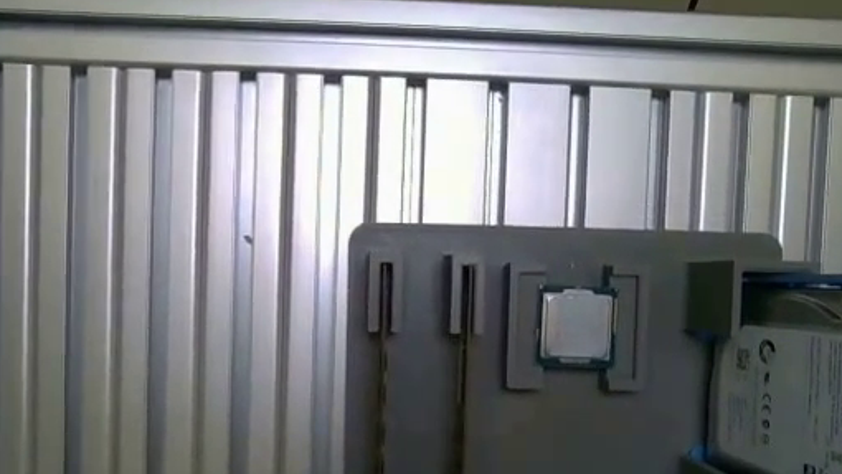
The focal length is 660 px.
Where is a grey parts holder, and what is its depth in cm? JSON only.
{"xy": [590, 438], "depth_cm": 30.9}
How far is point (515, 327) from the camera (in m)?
0.297
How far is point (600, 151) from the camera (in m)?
0.310
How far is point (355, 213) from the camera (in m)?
0.309
